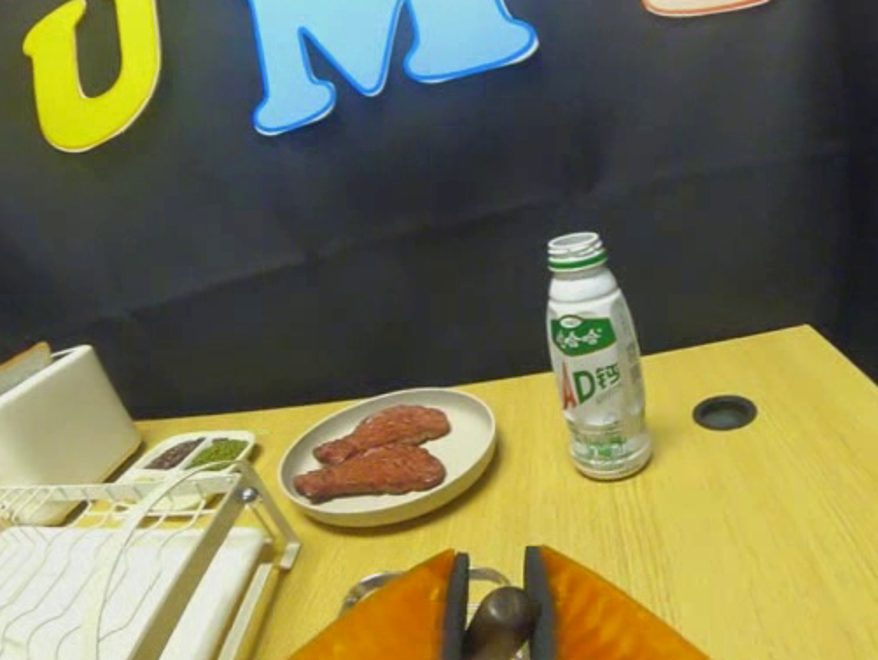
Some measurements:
Which should a helper touch first if told to work through the objects from left to right in this photo, the bottle seen at (592,322) or the white toaster?
Answer: the white toaster
Seen from in front of a backlit sign showing this photo, does the white toaster appear to the right or left of the bottle seen at (592,322)?
Answer: left
